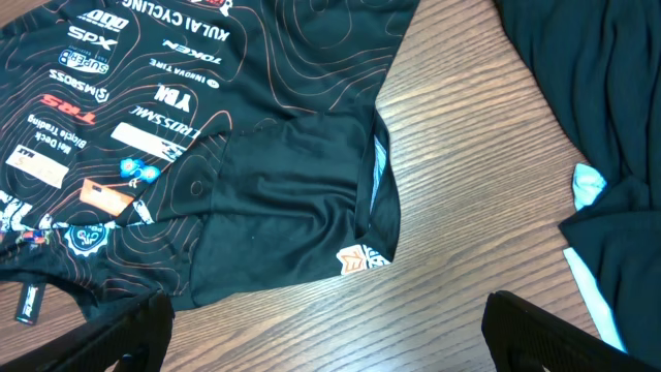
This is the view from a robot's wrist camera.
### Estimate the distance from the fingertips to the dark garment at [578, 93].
Around 32.3cm.

